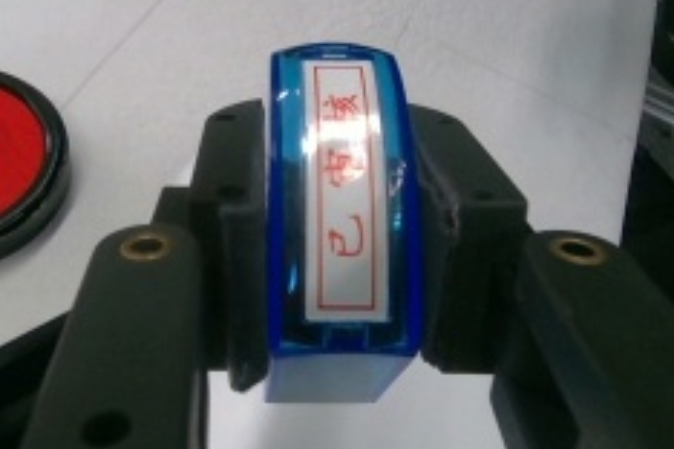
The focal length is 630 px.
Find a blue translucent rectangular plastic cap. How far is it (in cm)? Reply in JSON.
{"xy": [347, 320], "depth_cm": 9.2}
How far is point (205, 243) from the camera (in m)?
0.087
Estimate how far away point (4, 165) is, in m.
0.186
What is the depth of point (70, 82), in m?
0.220
